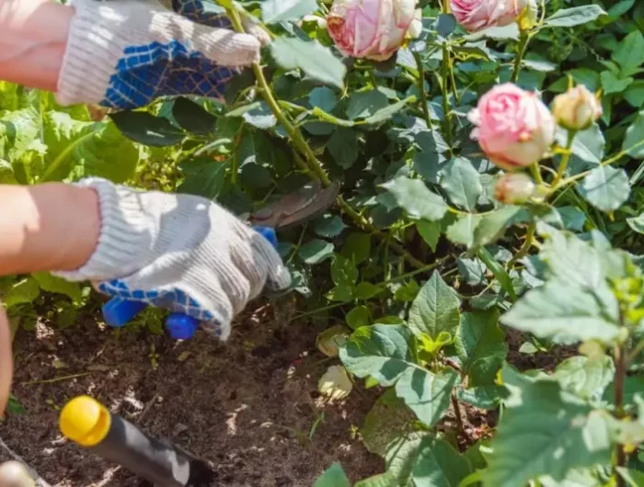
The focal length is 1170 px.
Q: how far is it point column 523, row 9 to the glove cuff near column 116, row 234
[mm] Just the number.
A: 367
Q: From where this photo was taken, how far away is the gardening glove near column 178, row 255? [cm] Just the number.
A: 85.8
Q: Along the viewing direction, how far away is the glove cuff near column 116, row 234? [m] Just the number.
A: 0.847
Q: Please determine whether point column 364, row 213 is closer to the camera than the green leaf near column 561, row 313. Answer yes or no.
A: No
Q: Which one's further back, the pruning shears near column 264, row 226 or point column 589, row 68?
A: point column 589, row 68
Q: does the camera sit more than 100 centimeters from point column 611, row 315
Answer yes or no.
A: No
